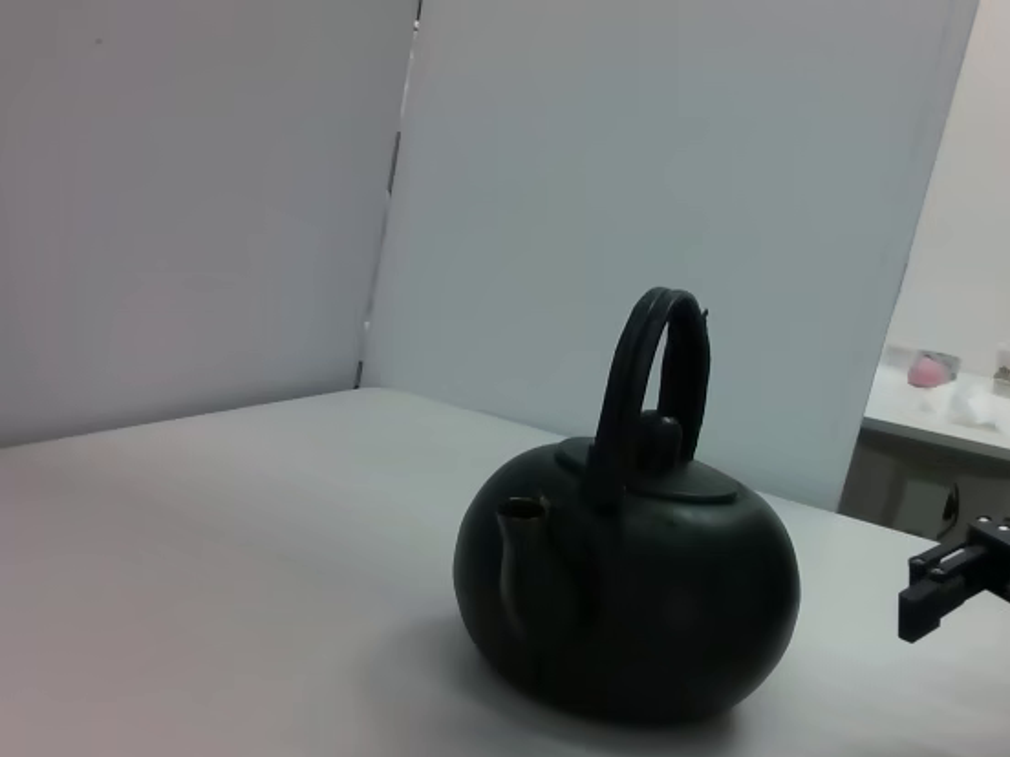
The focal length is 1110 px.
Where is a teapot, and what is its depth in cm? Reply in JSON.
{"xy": [626, 576], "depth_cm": 37.6}
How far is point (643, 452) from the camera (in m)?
0.41
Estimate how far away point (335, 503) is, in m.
0.60
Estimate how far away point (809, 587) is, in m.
0.62
